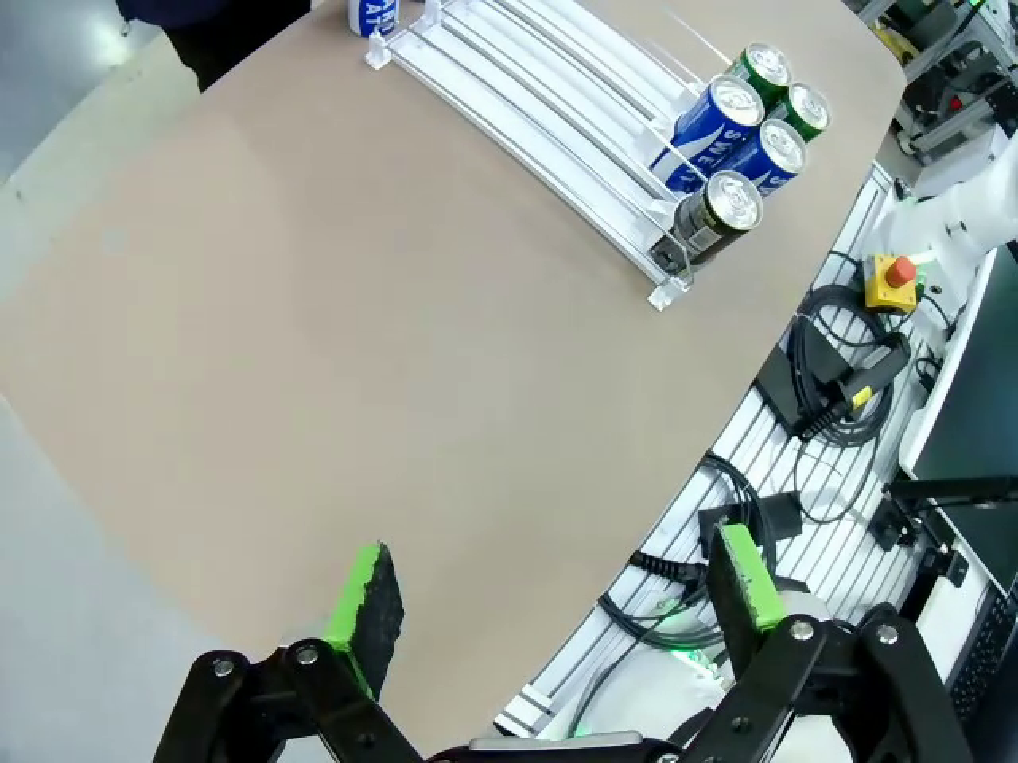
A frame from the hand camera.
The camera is 46.9 centimetres above the table.
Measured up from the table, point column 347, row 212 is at 0.0 centimetres.
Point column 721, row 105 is 14.0 centimetres above the table.
